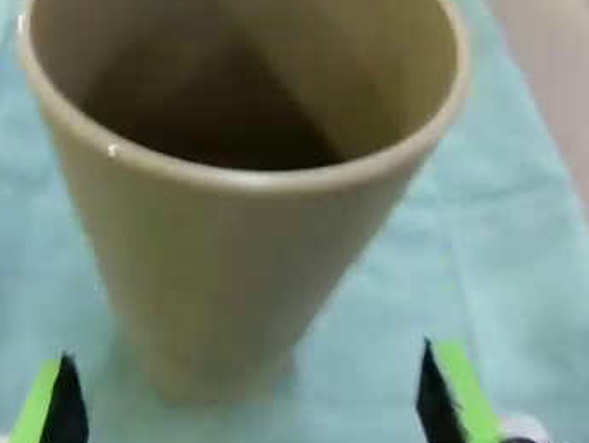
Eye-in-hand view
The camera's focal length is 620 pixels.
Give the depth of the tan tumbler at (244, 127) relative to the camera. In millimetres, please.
191mm

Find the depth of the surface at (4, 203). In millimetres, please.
251mm

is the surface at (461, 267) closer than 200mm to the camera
no

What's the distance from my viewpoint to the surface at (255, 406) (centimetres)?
23.4cm

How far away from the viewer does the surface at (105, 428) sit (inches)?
8.6in

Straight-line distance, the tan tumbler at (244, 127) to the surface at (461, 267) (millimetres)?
137mm

